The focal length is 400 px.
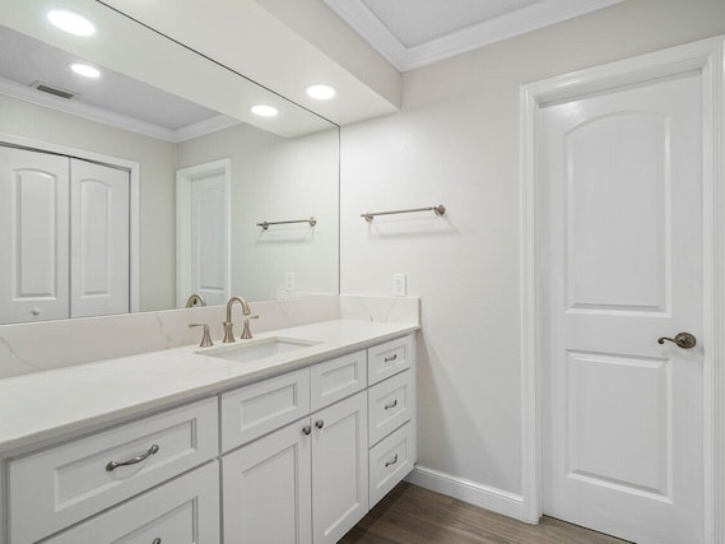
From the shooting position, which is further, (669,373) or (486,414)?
(486,414)

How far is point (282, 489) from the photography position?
134cm

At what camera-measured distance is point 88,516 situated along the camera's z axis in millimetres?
875

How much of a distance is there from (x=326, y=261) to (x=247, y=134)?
2.82 ft

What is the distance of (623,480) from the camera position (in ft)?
5.85

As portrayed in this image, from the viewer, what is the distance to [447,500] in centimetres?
209

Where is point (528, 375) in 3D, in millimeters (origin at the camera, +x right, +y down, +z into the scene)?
(789, 492, 1904)

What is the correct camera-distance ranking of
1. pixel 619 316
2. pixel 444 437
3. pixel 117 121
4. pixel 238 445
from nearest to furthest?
pixel 238 445, pixel 117 121, pixel 619 316, pixel 444 437

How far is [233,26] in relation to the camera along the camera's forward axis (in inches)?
59.1

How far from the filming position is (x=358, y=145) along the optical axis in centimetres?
245

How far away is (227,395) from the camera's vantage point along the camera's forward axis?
1175 millimetres

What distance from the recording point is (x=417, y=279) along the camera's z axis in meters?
2.23

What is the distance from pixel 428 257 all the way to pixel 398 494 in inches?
50.7

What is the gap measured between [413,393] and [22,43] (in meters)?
2.17

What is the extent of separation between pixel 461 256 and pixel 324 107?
1.13 meters

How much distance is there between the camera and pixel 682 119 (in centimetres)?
164

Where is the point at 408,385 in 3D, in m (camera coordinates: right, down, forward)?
(0.24, 0.61, 2.13)

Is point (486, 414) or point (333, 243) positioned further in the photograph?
point (333, 243)

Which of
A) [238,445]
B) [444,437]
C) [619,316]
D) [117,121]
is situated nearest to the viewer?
[238,445]

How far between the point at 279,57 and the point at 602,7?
1.42 m

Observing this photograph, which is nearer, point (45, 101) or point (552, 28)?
point (45, 101)

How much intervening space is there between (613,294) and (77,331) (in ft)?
7.05

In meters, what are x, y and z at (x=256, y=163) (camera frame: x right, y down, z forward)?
(-0.56, -0.57, 2.09)
